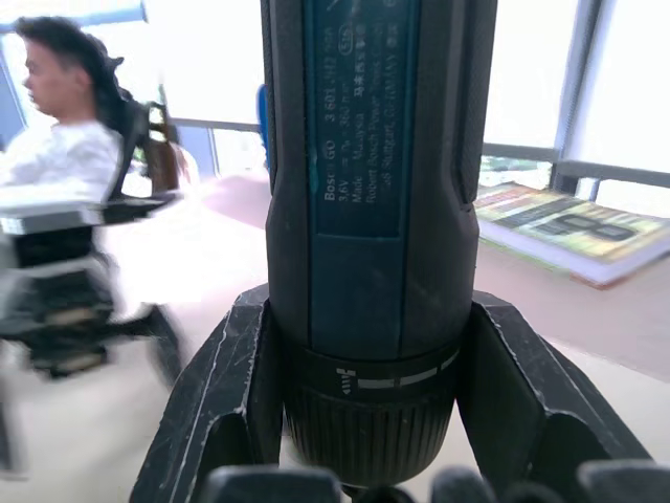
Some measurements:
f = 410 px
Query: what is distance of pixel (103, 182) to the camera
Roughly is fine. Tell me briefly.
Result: Looks like 46 inches.
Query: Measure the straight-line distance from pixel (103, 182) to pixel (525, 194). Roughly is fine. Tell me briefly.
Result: I get 44 inches.
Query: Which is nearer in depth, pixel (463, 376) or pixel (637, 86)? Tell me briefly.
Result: The closer one is pixel (463, 376).
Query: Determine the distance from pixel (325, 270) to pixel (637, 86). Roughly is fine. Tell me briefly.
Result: About 37 inches.
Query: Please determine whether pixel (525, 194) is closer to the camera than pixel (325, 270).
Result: No.
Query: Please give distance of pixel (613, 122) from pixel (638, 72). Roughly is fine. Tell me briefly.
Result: Looks like 4 inches.
